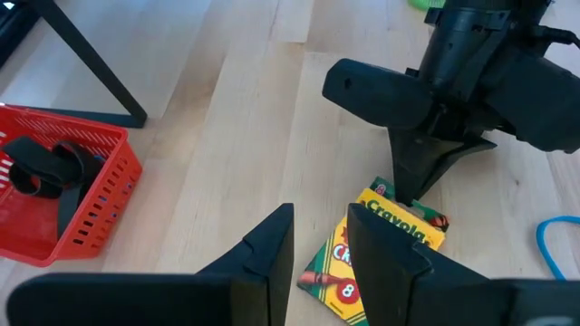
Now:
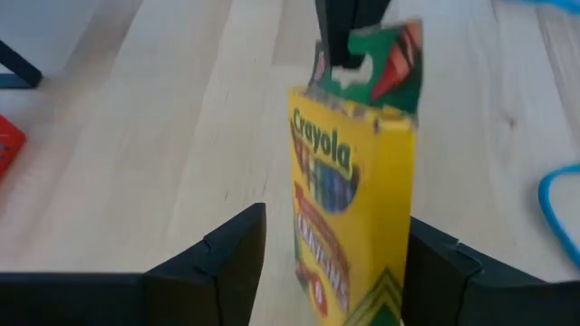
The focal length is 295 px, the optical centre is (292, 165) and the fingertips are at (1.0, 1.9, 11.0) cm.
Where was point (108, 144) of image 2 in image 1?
[213, 180]
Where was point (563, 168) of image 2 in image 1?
[553, 219]
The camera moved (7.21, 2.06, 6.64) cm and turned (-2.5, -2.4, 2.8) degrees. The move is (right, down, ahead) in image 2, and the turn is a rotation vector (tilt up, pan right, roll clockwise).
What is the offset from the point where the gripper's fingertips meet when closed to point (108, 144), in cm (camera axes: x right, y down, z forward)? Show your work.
Same point in image 1: (213, 180)
Lens distortion: small
Without the rotation = (213, 180) rotated by (2.5, 2.4, -2.8) degrees = (227, 171)
Disparity in x = 227 - 108 = 119 px
Pixels from centre = 227 - 292 = -65 px
Depth = (focal length × move right - pixels from centre × move ahead) / disparity = (295 × 7.21 - (-65) × 6.64) / 119 = (2126.95 - (-431.6)) / 119 = 2558.55 / 119 = 21.5 cm
Right of the camera ≈ -13.6 cm
Down from the camera ≈ -1.6 cm
From the fingertips = (right, down, depth) - fingertips = (-13.6, -1.6, 21.5) - (1.0, 1.9, 11.0) = (-14.6, -3.5, 10.5) cm
Between the fingers? no
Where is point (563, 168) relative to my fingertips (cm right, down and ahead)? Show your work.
Same point in image 1: (553, 219)
Lens distortion: small
Without the rotation = (553, 219) rotated by (2.5, 2.4, -2.8) degrees = (576, 194)
Disparity in y = 194 - 168 = 26 px
Pixels from centre = 194 - 165 = 29 px
Depth = (focal length × move down - pixels from centre × move ahead) / disparity = (295 × 2.06 - 29 × 6.64) / 26 = (607.7 - 192.56) / 26 = 415.14 / 26 = 16.0 cm
Right of the camera ≈ 14.9 cm
Down from the camera ≈ 0.2 cm
From the fingertips = (right, down, depth) - fingertips = (14.9, 0.2, 16.0) - (1.0, 1.9, 11.0) = (13.9, -1.7, 5.0) cm
Between the fingers? no
